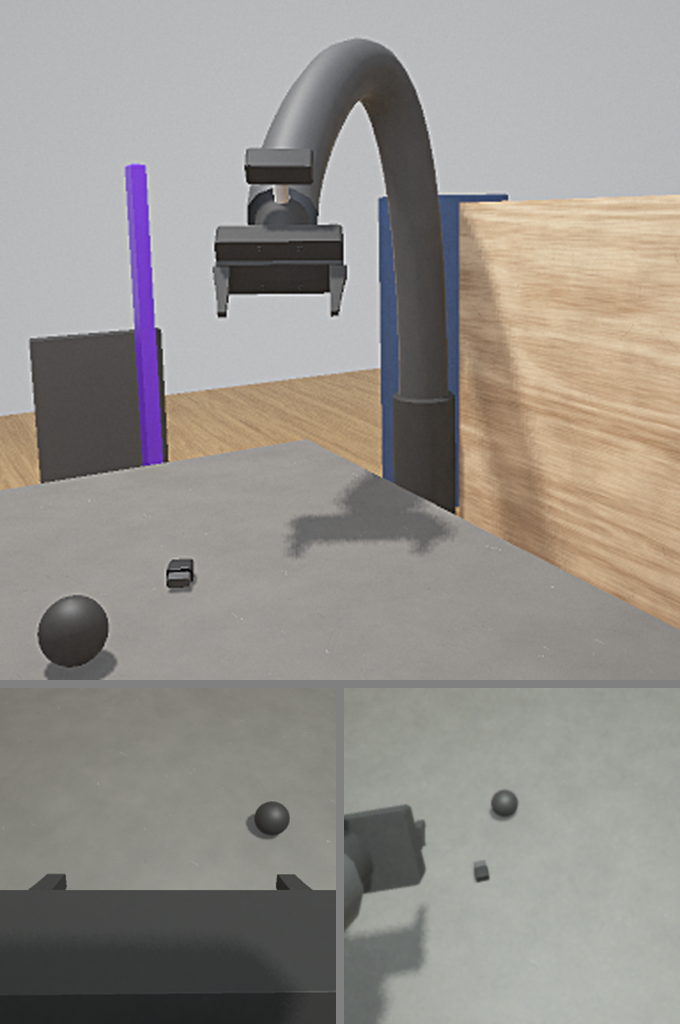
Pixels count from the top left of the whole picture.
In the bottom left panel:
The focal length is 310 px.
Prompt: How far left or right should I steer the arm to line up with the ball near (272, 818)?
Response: 11.7 cm to the right to line up with the ball near (272, 818).

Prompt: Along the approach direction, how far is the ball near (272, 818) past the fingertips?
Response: 23.3 cm or so.

